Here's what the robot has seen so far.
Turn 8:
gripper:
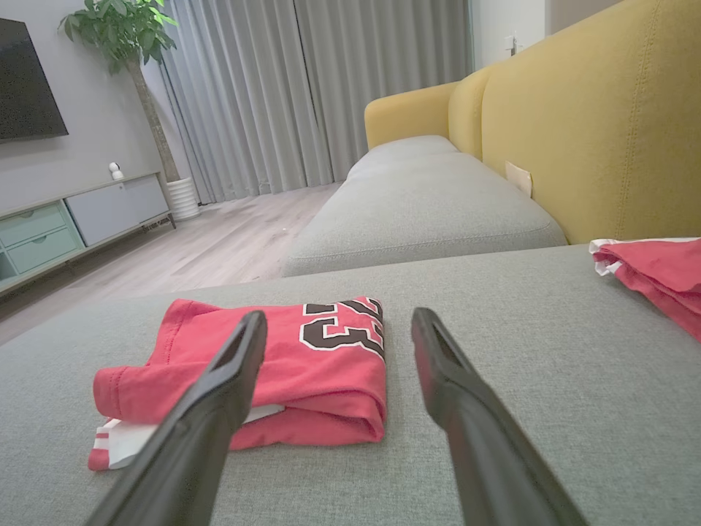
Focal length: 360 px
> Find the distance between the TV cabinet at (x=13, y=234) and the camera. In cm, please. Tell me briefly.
179 cm.
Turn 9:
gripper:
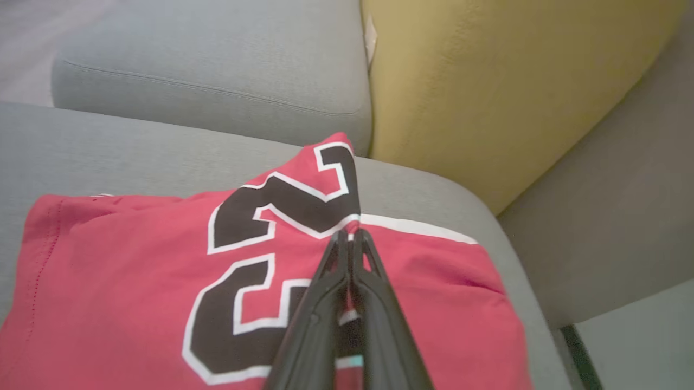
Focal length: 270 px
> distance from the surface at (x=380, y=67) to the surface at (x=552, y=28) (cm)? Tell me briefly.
Roughly 32 cm in a straight line.
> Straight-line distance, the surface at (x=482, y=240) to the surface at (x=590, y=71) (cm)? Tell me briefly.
Just about 26 cm.
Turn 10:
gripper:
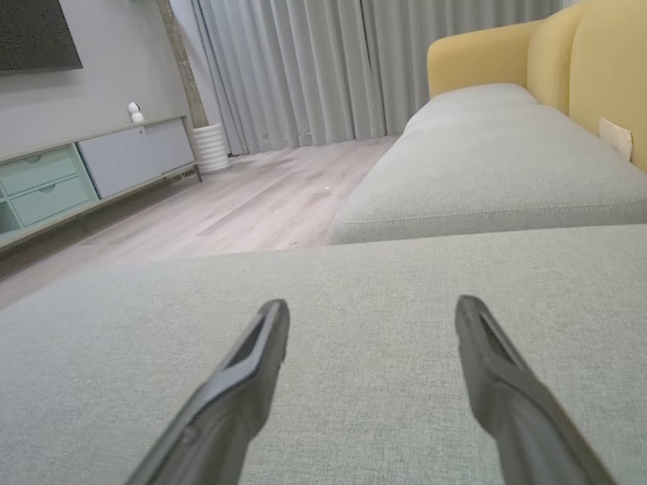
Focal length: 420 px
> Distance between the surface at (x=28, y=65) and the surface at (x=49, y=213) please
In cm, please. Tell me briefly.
I get 87 cm.
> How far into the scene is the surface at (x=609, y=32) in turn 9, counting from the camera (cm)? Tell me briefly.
Approximately 29 cm.
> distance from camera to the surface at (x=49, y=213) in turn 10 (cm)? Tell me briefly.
Its depth is about 217 cm.
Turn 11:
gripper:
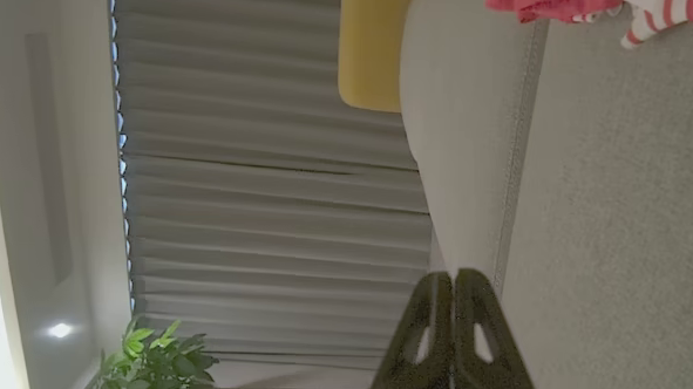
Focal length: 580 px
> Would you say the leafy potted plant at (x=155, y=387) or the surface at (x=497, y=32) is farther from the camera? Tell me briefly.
That's the leafy potted plant at (x=155, y=387).
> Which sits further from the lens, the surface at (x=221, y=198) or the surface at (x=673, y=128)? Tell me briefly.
The surface at (x=221, y=198).
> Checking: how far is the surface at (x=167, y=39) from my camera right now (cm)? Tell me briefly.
That's 391 cm.
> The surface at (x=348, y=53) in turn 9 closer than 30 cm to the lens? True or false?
false
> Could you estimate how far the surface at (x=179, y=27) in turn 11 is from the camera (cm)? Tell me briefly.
I'd estimate 389 cm.
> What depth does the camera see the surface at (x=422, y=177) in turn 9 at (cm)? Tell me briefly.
Around 40 cm.
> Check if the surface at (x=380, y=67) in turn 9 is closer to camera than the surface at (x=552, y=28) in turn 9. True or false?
false
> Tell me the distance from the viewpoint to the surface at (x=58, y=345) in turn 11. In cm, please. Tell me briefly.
Roughly 397 cm.
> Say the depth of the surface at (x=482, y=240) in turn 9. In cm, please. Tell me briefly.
Roughly 34 cm from the viewpoint.
